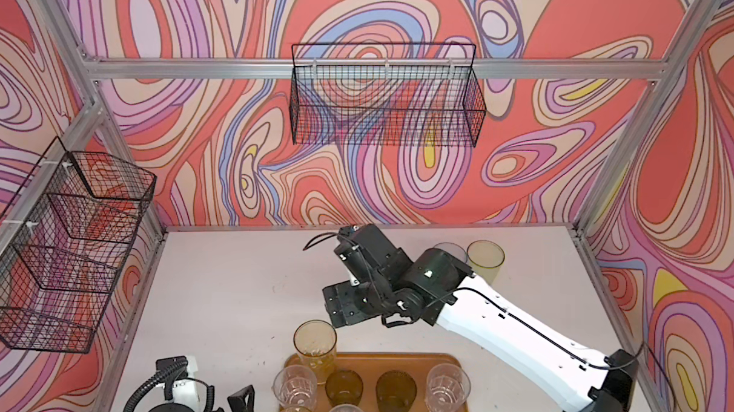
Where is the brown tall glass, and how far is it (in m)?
(395, 390), 0.856 m
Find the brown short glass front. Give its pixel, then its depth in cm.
(342, 386), 85.8 cm
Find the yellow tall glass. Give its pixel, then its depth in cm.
(314, 339), 84.1 cm
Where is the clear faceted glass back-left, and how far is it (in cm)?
(297, 386), 91.2 cm
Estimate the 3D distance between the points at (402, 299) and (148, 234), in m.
0.95
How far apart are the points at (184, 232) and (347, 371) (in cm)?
68.5
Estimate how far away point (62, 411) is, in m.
0.87
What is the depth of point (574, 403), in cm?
46.8
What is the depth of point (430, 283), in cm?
51.5
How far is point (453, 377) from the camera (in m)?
0.89
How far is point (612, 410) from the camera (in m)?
0.44
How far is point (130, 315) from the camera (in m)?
1.10
